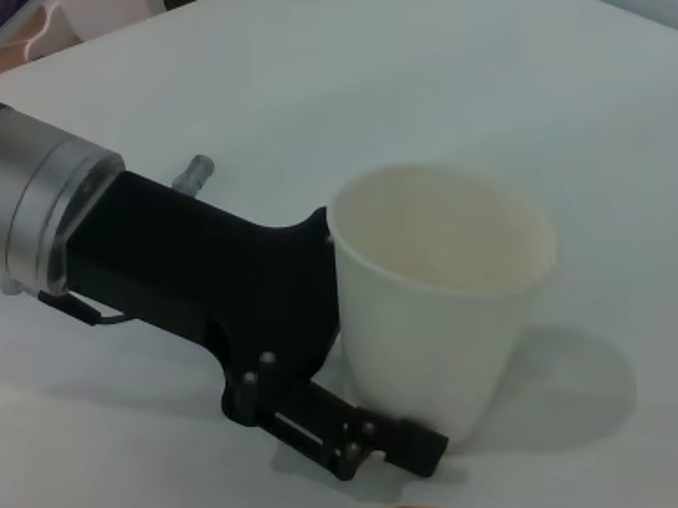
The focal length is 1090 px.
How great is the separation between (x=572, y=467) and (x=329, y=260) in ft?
0.366

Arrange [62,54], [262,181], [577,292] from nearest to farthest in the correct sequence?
[577,292] < [262,181] < [62,54]

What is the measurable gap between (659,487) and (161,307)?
0.178 meters

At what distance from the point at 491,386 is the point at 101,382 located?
177mm

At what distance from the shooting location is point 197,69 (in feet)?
2.396

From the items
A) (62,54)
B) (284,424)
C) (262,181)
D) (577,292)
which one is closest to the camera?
(284,424)

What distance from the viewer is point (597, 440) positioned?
1.257ft

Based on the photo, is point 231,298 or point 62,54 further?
point 62,54

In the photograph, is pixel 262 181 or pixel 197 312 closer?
pixel 197 312

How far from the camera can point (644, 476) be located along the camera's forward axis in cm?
36.5

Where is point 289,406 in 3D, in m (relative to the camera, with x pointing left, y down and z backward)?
(0.016, 0.051, -0.363)

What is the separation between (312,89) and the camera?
2.201 ft

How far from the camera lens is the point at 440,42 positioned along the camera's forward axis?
0.687 m

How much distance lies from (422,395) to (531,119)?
0.254 meters

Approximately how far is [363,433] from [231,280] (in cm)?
6.8

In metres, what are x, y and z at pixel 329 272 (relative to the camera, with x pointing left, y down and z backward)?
(0.003, 0.007, -0.378)

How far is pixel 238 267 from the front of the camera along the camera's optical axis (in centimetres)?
37.3

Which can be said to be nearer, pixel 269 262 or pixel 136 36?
pixel 269 262

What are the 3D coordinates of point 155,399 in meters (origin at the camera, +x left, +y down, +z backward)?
(0.075, 0.060, -0.456)

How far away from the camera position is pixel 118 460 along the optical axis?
1.413 ft

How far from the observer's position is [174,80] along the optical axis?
28.49 inches

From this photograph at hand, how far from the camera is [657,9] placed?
65.3 centimetres

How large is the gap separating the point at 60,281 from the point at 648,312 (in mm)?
226
